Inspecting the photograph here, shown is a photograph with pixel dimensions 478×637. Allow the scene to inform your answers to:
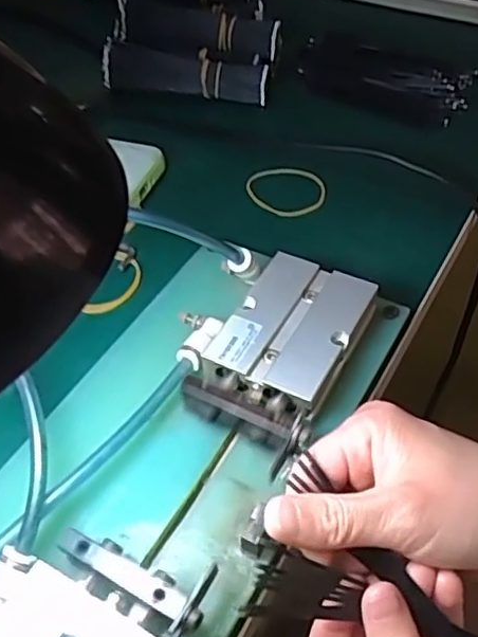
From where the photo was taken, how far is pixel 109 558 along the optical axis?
22.9 centimetres

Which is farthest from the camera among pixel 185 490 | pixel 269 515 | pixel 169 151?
pixel 169 151

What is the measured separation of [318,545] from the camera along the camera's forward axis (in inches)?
8.53

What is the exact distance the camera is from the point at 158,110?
0.461 metres

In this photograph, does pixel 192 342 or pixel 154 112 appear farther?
pixel 154 112

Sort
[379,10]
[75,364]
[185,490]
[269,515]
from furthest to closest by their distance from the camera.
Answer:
[379,10] > [75,364] > [185,490] > [269,515]

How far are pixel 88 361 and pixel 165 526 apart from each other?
96mm

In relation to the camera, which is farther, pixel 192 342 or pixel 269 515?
pixel 192 342

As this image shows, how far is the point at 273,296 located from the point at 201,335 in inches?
1.53

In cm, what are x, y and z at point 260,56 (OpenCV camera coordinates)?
(1.6, -19.0, 46.5)

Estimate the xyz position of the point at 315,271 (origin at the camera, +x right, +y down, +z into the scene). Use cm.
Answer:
(3.8, -2.3, 31.1)

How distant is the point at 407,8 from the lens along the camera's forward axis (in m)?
0.538

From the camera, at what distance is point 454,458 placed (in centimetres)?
23.4

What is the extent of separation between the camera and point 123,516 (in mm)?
258

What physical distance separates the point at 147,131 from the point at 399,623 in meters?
0.353

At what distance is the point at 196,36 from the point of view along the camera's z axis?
0.474m

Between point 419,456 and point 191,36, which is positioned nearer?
point 419,456

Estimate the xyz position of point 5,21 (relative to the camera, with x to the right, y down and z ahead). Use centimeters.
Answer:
(-19.9, -25.4, 56.1)

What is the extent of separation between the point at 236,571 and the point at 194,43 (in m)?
0.381

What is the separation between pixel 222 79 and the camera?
1.501 feet

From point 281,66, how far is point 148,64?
0.097 meters

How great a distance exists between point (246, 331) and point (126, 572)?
11.3cm

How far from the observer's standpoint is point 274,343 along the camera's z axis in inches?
11.23
